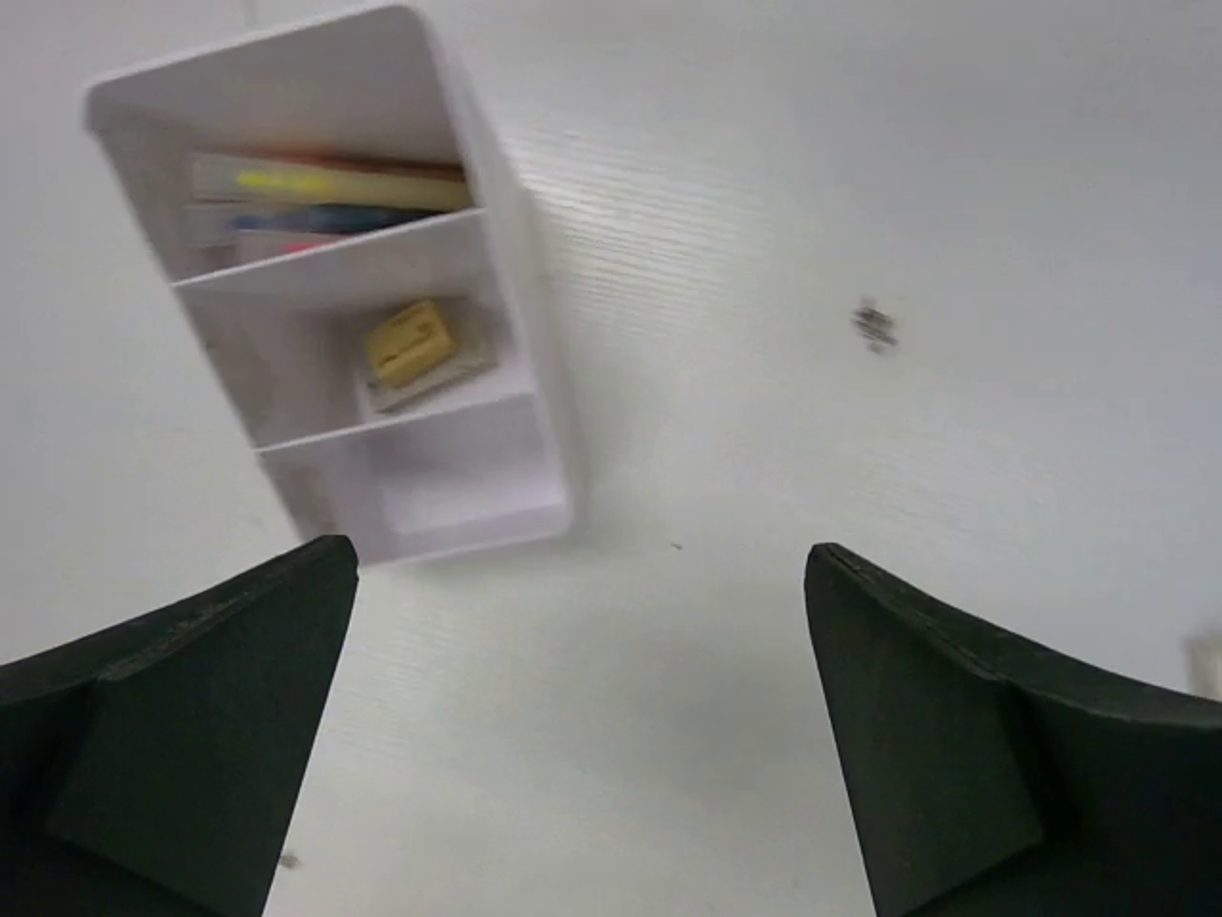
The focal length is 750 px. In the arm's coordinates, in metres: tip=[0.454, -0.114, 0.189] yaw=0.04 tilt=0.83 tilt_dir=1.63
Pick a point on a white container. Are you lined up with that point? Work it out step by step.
White container: at (461, 472)
Spot straight below the gripper: (601, 489)
Offset right in the image ≈ -0.060 m
Offset up in the image ≈ 0.007 m
Image right, in the arm's axes = (cos(yaw), sin(yaw)) = (cos(0.04), sin(0.04)) = (0.999, 0.040)
Image up, in the arm's axes = (-sin(yaw), cos(yaw)) = (-0.040, 0.999)
Move = offset right * image right + offset up * image up = -0.060 * (0.999, 0.040) + 0.007 * (-0.040, 0.999) = (-0.060, 0.005) m
New position = tip + move = (0.454, -0.114) + (-0.060, 0.005) = (0.394, -0.109) m
Length of the move = sqrt((-0.060)^2 + 0.005^2) = 0.060 m
Lined up (within 0.02 m)? 0.060 >= 0.02, so no
